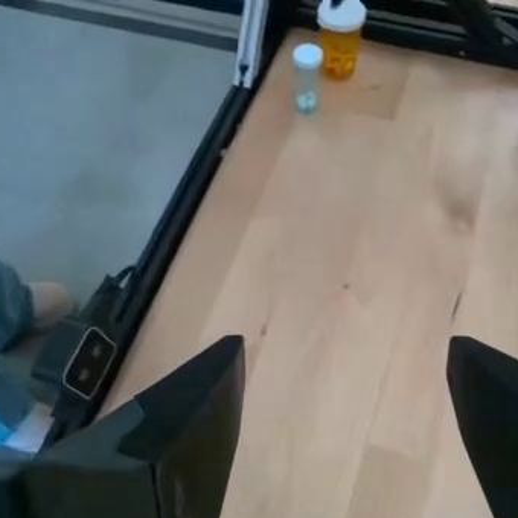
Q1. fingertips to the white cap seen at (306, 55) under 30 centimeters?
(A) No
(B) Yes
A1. A

